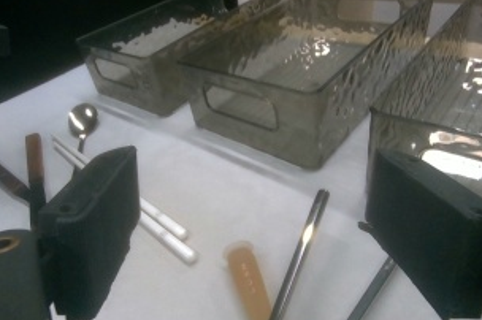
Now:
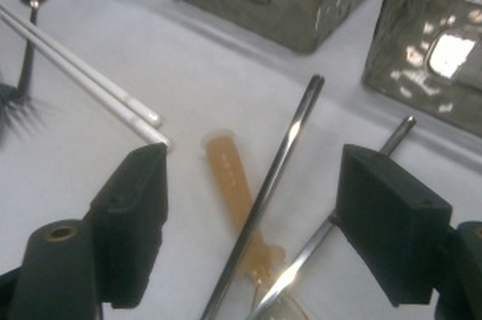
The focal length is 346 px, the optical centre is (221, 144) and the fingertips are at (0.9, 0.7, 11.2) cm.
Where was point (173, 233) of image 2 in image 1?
out of view
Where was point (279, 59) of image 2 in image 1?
[290, 175]
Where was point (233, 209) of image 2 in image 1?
[254, 318]
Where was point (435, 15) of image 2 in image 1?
[413, 135]
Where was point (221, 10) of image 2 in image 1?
[237, 136]
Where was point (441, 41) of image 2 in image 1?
[426, 156]
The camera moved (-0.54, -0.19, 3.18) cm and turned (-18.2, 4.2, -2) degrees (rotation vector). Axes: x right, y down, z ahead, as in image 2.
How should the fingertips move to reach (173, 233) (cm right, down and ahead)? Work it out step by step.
In image 1: out of view, so can't triangulate
Depth by eye ~ 18.7 cm
Right of the camera = (x - centre x) * depth / focal length = (173 - 221) * 18.7 / 346 = -2.6 cm
Down from the camera = (y - centre y) * depth / focal length = (233 - 144) * 18.7 / 346 = 4.8 cm
Offset = (right, down, depth) - fingertips = (-2.6, 4.8, 18.7) - (0.9, 0.7, 11.2) = (-3.5, 4.1, 7.5) cm
Between the fingers? no
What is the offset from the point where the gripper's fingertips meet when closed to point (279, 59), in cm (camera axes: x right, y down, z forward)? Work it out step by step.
In image 1: (290, 175)
Lens distortion: small, but the shift is too small to rely on once the turn is undone
Depth by eye ~ 25.6 cm
Right of the camera = (x - centre x) * depth / focal length = (279 - 221) * 25.6 / 346 = 4.3 cm
Down from the camera = (y - centre y) * depth / focal length = (59 - 144) * 25.6 / 346 = -6.3 cm
Offset = (right, down, depth) - fingertips = (4.3, -6.3, 25.6) - (0.9, 0.7, 11.2) = (3.4, -7.0, 14.4) cm
Between the fingers? no
